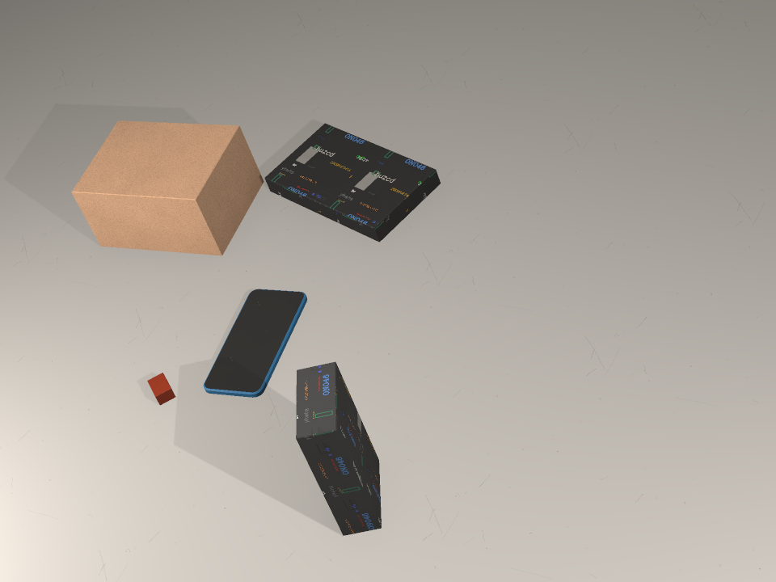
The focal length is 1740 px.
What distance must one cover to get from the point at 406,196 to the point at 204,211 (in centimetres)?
23.9

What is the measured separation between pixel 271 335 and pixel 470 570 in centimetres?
41.9

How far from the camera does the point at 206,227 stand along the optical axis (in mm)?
2065

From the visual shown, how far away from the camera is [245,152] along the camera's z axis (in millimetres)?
2126

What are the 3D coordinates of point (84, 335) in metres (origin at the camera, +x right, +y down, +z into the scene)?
(-0.360, 0.053, 2.065)

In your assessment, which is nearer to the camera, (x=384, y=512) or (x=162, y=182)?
(x=384, y=512)

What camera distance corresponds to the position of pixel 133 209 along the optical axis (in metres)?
2.090

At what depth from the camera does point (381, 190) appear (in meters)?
2.062

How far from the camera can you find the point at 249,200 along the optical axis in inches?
84.40

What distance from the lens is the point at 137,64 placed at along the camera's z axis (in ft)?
7.977

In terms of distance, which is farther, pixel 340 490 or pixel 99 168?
pixel 99 168

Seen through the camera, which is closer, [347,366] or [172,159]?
[347,366]

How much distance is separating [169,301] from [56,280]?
0.572ft

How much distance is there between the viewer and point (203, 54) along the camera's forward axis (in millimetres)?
2404

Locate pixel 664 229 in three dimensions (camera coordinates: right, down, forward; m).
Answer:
(0.305, -0.067, 1.923)

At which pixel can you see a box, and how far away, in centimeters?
(338, 449), 165.3 centimeters

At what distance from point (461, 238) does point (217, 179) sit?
30.4cm

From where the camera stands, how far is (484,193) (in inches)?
80.55
